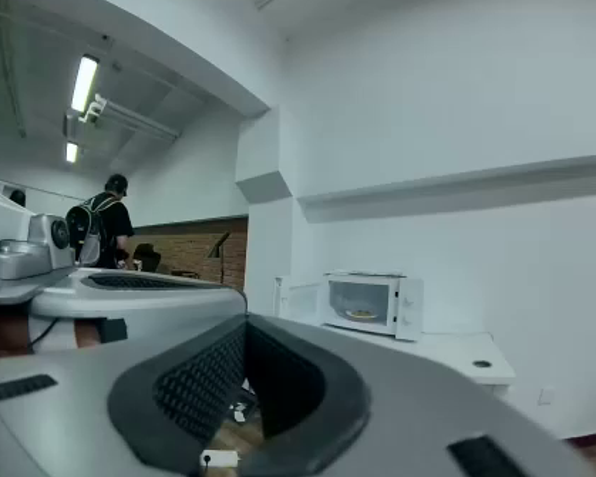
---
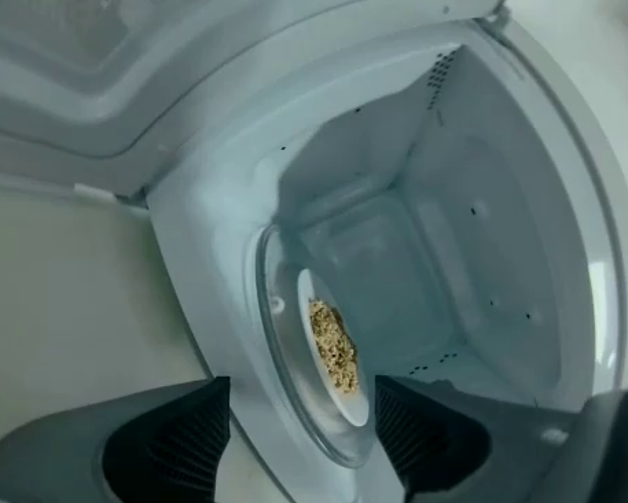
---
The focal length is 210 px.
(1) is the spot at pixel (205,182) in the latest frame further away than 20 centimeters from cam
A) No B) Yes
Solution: A
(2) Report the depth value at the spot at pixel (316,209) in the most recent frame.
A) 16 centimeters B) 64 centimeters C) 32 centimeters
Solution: C
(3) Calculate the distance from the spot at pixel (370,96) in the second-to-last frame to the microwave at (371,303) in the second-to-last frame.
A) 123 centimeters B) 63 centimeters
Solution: A
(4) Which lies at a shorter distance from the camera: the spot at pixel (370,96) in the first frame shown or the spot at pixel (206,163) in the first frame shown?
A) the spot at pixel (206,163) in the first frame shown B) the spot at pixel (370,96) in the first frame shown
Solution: B
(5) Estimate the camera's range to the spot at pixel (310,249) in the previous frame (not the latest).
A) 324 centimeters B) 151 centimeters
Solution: B
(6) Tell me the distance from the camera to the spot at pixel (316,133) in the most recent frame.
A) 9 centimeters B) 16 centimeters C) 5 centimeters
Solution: B
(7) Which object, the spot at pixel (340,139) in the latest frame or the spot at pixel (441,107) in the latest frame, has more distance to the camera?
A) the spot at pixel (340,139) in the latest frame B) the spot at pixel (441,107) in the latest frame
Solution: A
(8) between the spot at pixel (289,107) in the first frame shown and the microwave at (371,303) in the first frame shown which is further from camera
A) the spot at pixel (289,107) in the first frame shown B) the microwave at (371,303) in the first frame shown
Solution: A
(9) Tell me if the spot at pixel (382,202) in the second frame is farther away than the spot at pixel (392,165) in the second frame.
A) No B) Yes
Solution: B
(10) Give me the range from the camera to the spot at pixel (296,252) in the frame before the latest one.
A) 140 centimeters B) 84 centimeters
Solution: A
